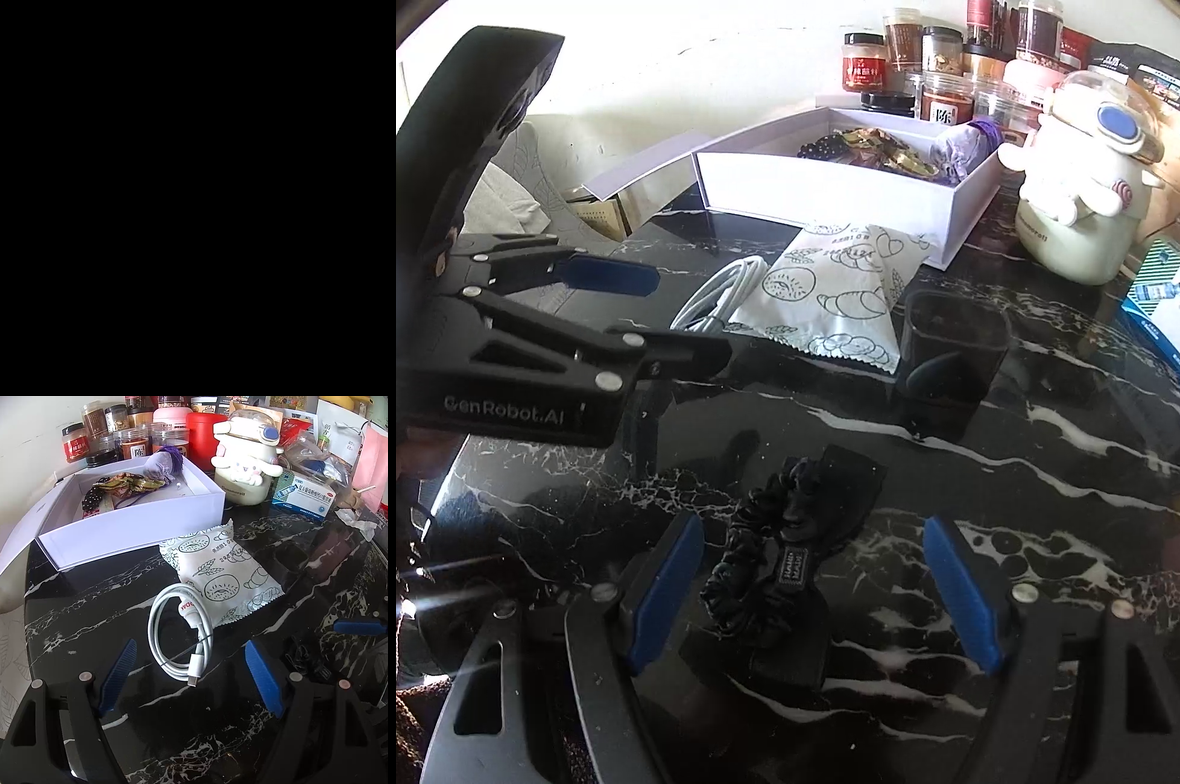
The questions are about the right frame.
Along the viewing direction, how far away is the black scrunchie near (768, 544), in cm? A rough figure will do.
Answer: 13 centimeters.
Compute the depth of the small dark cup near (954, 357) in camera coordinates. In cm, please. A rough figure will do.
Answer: 13 centimeters.
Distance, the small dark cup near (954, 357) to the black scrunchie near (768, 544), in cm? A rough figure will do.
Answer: 10 centimeters.
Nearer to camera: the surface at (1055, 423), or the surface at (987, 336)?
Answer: The surface at (987, 336).
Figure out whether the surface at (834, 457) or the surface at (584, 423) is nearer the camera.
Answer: The surface at (584, 423).
